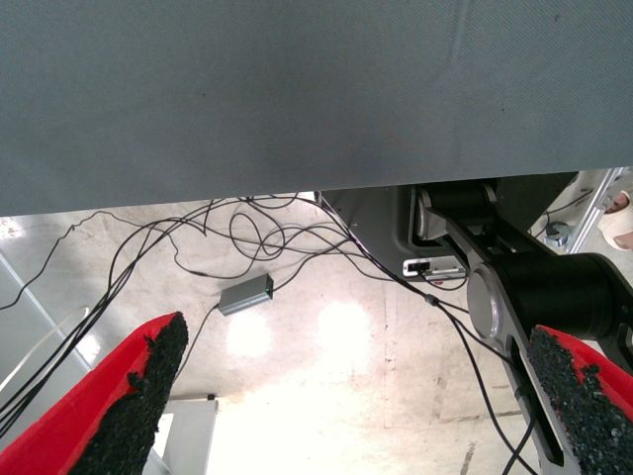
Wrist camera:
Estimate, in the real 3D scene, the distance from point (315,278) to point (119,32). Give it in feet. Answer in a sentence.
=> I get 4.3ft.
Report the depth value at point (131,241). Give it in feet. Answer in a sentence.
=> I'd say 4.3ft.
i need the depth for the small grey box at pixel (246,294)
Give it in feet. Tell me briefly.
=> 4.6ft, roughly.
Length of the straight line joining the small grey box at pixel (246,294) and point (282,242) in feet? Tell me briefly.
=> 0.8ft
